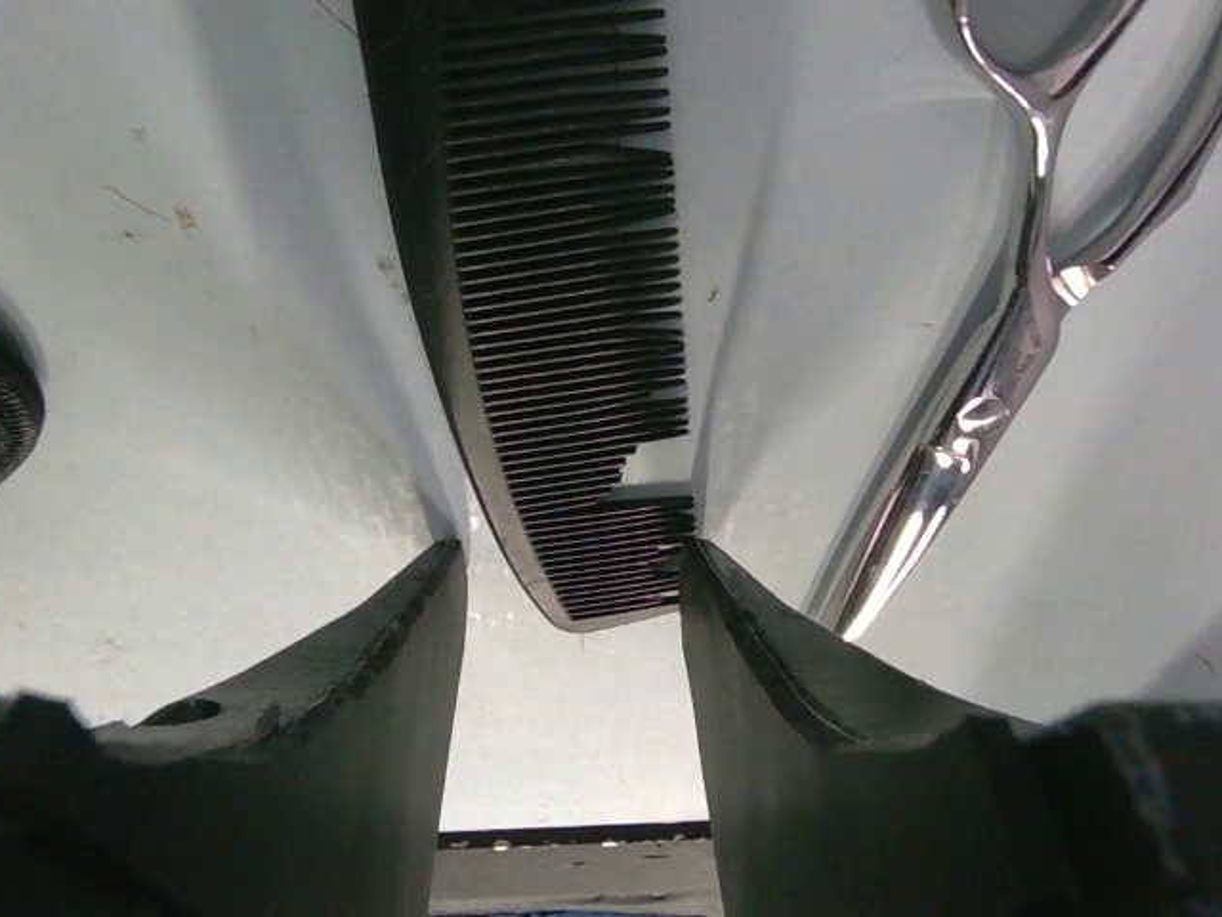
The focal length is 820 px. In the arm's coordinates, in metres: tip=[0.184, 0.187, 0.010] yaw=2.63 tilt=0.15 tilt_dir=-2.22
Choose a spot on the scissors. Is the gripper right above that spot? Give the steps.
Scissors: pixel (982, 377)
Going straight down, the gripper lands at: (572, 556)
Error right in the image ≈ 0.062 m
Error up in the image ≈ 0.038 m
Image right, in the arm's axes = (cos(yaw), sin(yaw)) = (cos(2.63), sin(2.63)) = (-0.872, 0.490)
Image up, in the arm's axes = (-sin(yaw), cos(yaw)) = (-0.490, -0.872)
Move = error right × image right + error up × image up = 0.062 × (-0.872, 0.490) + 0.038 × (-0.490, -0.872) = (-0.073, -0.003) m
New position = tip + move = (0.184, 0.187) + (-0.073, -0.003) = (0.111, 0.184) m
Distance to move = √((-0.073)² + (-0.003)²) = 0.073 m
Lined up (within 0.02 m)? 0.073 ≥ 0.02, so no
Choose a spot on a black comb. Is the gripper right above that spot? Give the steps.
Black comb: pixel (520, 100)
Going straight down, the gripper lands at: (572, 556)
Error right in the image ≈ -0.007 m
Error up in the image ≈ 0.081 m
Image right, in the arm's axes = (cos(yaw), sin(yaw)) = (cos(2.63), sin(2.63)) = (-0.872, 0.490)
Image up, in the arm's axes = (-sin(yaw), cos(yaw)) = (-0.490, -0.872)
Move = error right × image right + error up × image up = -0.007 × (-0.872, 0.490) + 0.081 × (-0.490, -0.872) = (-0.034, -0.074) m
New position = tip + move = (0.184, 0.187) + (-0.034, -0.074) = (0.150, 0.113) m
Distance to move = √((-0.034)² + (-0.074)²) = 0.081 m
Lined up (within 0.02 m)? 0.081 ≥ 0.02, so no
